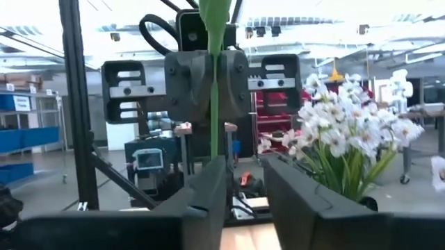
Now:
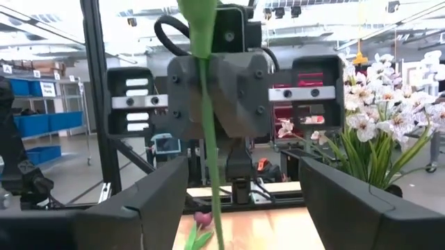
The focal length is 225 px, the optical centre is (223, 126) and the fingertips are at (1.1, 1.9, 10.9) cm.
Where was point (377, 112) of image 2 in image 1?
[347, 129]
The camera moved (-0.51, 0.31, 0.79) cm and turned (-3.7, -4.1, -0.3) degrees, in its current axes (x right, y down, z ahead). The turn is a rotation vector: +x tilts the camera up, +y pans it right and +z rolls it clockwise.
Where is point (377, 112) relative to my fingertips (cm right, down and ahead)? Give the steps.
Same point in image 1: (347, 129)
Lens distortion: small
Corrected for the turn = (347, 129) rotated by (3.7, 4.1, 0.3) degrees = (369, 115)
Parallax in x = 369 - 377 = -8 px, too small to triangulate
Depth ≈ 29.0 cm
Right of the camera ≈ 20.0 cm
Down from the camera ≈ -1.7 cm
From the fingertips = (right, down, depth) - fingertips = (20.0, -1.7, 29.0) - (1.1, 1.9, 10.9) = (18.9, -3.6, 18.1) cm
Would the fingertips close on that exact spot? no
